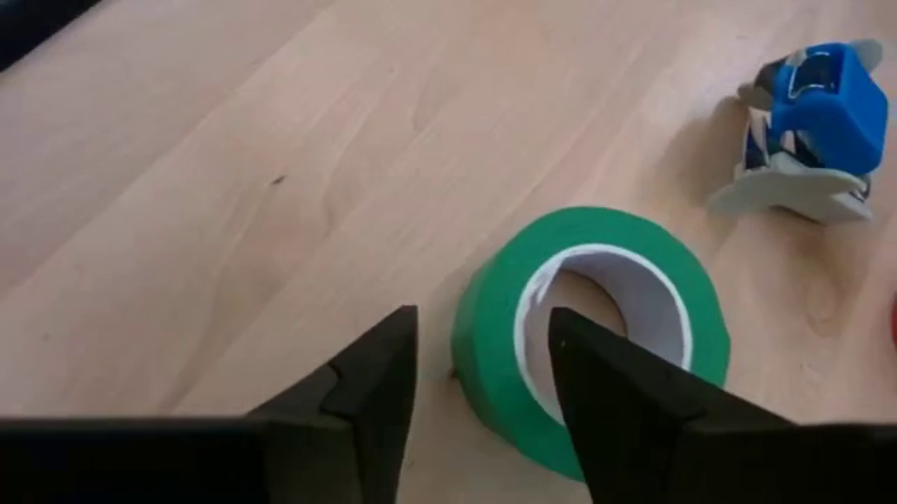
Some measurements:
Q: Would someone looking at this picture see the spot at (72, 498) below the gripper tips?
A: yes
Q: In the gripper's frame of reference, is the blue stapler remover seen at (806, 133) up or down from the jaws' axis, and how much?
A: up 4.3cm
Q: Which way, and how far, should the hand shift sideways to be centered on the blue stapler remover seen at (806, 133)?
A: right 8.3cm
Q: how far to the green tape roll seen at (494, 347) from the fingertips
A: ~1.6cm
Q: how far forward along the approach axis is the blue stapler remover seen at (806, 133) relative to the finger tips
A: ~2.5cm
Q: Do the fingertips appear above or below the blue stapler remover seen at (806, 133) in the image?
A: below
